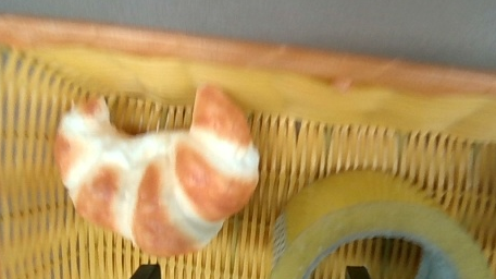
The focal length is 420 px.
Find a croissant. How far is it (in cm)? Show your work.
Position in the image: (156, 173)
Opposite edges: (65, 186), (258, 162)
Apparent size = √((258 - 65)² + (186 - 162)²) = 194 px
True size ≈ 9.6 cm
Depth = focal length · true size / apparent size = 420 · 9.6 / 194 = 20.8 cm
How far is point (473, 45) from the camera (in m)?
0.23
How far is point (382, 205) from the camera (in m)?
0.20
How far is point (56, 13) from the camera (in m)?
0.23
